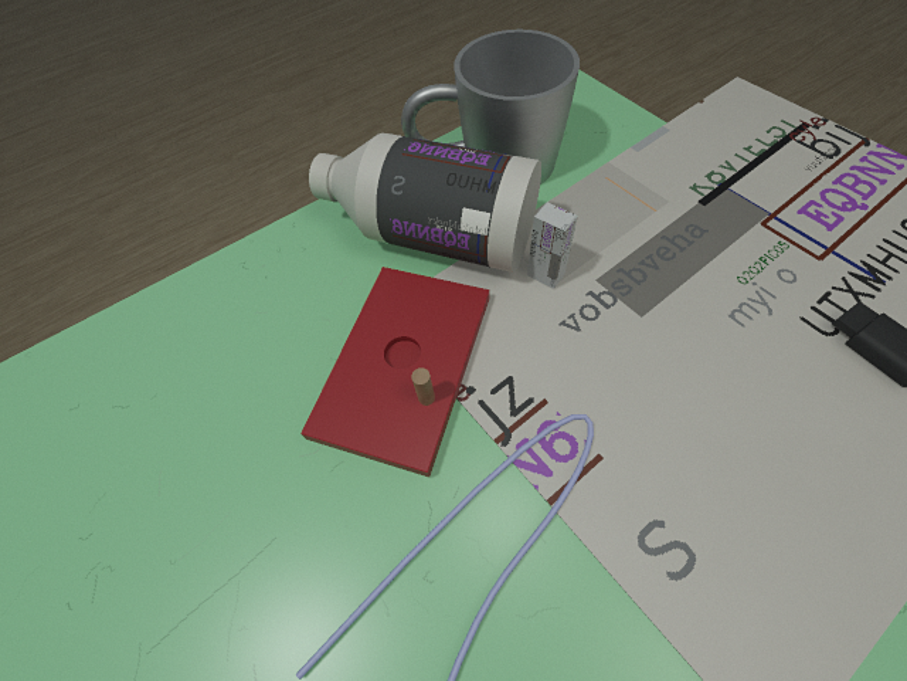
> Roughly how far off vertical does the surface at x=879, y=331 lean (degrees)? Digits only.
89
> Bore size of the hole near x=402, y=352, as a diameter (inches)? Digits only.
0.9
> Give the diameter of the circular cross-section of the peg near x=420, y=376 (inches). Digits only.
0.4
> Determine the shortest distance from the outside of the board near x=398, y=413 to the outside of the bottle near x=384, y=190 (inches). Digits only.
0.6
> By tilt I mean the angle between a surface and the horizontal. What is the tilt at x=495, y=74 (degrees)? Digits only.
86
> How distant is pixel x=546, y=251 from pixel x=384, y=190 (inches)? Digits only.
4.0
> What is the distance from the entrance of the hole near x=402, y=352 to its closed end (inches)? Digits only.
0.2
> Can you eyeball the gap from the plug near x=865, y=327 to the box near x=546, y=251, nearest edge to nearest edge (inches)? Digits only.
6.1
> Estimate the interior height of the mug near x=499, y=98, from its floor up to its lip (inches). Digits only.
2.9
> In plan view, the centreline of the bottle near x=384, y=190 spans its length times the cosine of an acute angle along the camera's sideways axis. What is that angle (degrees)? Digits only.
19
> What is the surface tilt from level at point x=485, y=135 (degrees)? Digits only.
86
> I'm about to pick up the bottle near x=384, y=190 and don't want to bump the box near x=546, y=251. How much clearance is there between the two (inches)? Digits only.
0.3
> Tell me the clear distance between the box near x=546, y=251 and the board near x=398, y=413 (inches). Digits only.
1.2
